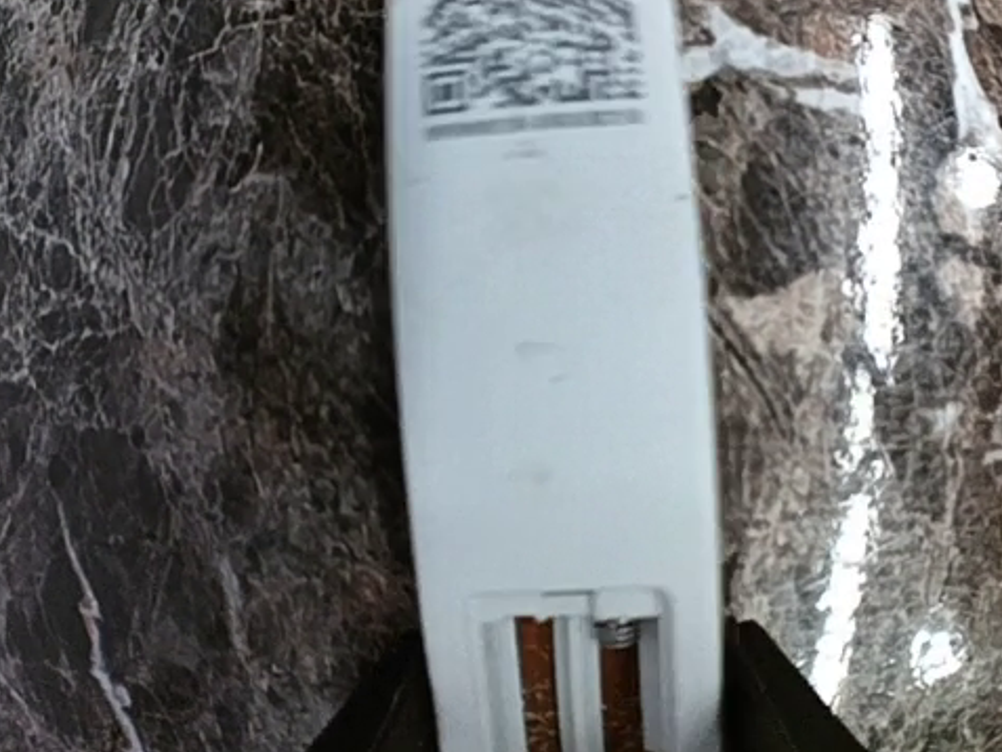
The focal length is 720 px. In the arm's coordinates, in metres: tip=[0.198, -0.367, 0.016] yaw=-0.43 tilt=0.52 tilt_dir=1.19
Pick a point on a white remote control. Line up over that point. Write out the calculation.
White remote control: at (551, 339)
Going straight down, the gripper lands at: (581, 660)
Offset right in the image ≈ -0.002 m
Offset up in the image ≈ 0.045 m
Image right, in the arm's axes = (cos(yaw), sin(yaw)) = (cos(-0.43), sin(-0.43)) = (0.909, -0.417)
Image up, in the arm's axes = (-sin(yaw), cos(yaw)) = (0.417, 0.909)
Move = offset right × image right + offset up × image up = -0.002 × (0.909, -0.417) + 0.045 × (0.417, 0.909) = (0.017, 0.042) m
Goal = tip + move = (0.198, -0.367) + (0.017, 0.042) = (0.215, -0.325) m
Distance to move = √(0.017² + 0.042²) = 0.045 m
Lined up to begin with (within 0.02 m)? 0.045 ≥ 0.02, so no
